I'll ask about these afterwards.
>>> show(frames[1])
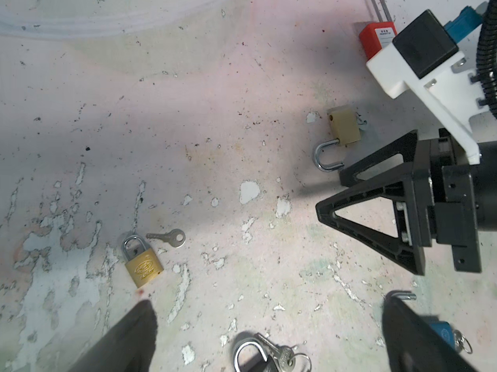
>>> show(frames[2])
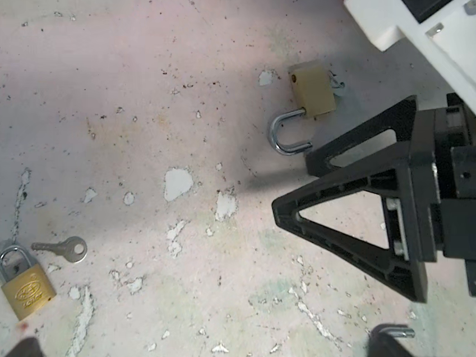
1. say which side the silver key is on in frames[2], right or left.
left
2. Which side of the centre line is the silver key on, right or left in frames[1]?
left
